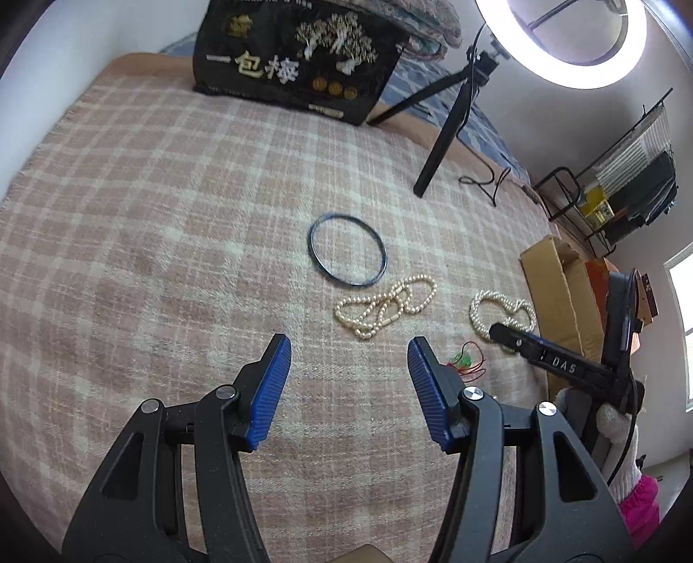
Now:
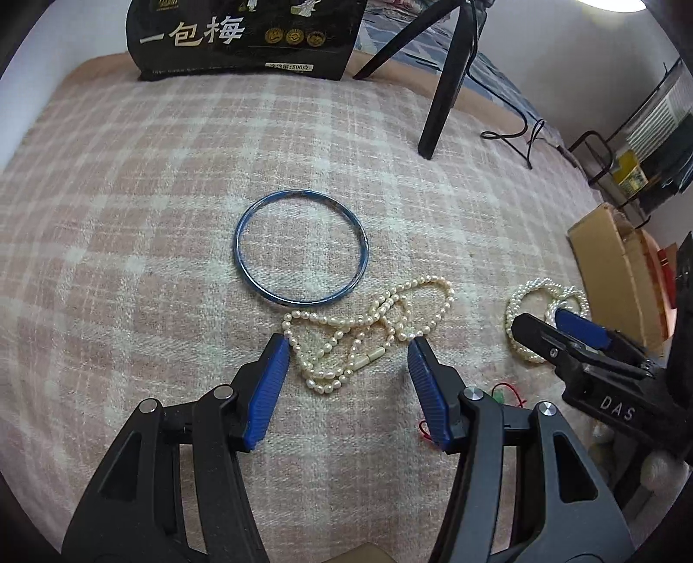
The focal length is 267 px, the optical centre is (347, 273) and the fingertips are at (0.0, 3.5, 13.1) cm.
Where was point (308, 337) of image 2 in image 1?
[355, 304]
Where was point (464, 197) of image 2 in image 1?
[443, 227]
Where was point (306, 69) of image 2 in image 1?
[338, 115]
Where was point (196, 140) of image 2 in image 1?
[266, 163]
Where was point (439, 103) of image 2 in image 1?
[434, 157]
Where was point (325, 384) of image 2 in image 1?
[366, 332]
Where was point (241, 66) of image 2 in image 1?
[288, 103]
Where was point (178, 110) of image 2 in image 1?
[243, 132]
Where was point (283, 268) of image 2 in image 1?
[339, 262]
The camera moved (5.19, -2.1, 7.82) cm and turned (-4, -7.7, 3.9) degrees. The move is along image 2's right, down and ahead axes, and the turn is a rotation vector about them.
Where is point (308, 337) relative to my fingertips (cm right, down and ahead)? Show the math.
Same point in image 1: (355, 304)
Lens distortion: small
Without the rotation = (355, 304) rotated by (4, 7.7, -3.9) degrees = (393, 284)
Parallax in x = 393 − 308 = 85 px
Pixels from centre = 393 − 347 = 46 px
Depth = (focal length × move right − pixels from centre × move ahead) ÷ parallax = (267 × 5.19 − 46 × 7.82) ÷ 85 = (1385.73 − 359.72) ÷ 85 = 1026.01 ÷ 85 = 12.1 cm
Right of the camera = (x − centre x) × depth ÷ focal length = (308 − 347) × 12.1 ÷ 267 = -1.8 cm
Down from the camera = (y − centre y) × depth ÷ focal length = (337 − 273) × 12.1 ÷ 267 = 2.9 cm
Offset = (right, down, depth) − fingertips = (-1.8, 2.9, 12.1) − (0.0, 3.5, 13.1) = (-1.8, -0.6, -1.0) cm
Is that point where the fingertips would close? yes
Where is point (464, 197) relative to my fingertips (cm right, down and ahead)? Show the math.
Same point in image 1: (443, 227)
Lens distortion: too large to triangulate
Depth ≈ 18.8 cm
Right of the camera ≈ 9.1 cm
Down from the camera ≈ -5.9 cm
Offset = (right, down, depth) − fingertips = (9.1, -5.9, 18.8) − (0.0, 3.5, 13.1) = (9.1, -9.4, 5.7) cm
Is that point where the fingertips would close? no
